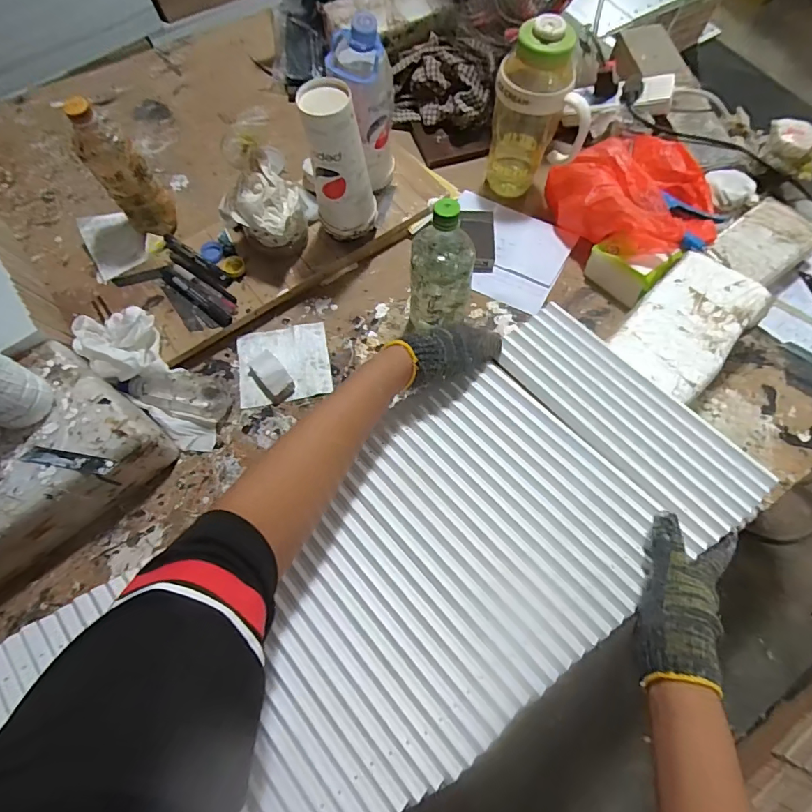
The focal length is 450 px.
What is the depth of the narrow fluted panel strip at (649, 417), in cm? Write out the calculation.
Endpoints: (530, 319), (744, 524)
Real size ≈ 32.3 cm
Apparent size = sqrt((744 - 530)^2 + (524 - 319)^2) = 296 px
Depth = focal length * real size / apparent size = 450 * 32.3 / 296 = 49.1 cm
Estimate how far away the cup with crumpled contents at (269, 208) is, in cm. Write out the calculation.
Endpoints: (229, 190), (306, 241)
Real size ≈ 12.8 cm
Apparent size = sqrt((306 - 229)^2 + (241 - 190)^2) = 92 px
Depth = focal length * real size / apparent size = 450 * 12.8 / 92 = 62.6 cm
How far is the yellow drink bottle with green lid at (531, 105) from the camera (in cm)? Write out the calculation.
Endpoints: (541, 13), (522, 196)
Real size ≈ 27.9 cm
Apparent size = sqrt((541 - 522)^2 + (196 - 13)^2) = 184 px
Depth = focal length * real size / apparent size = 450 * 27.9 / 184 = 68.2 cm
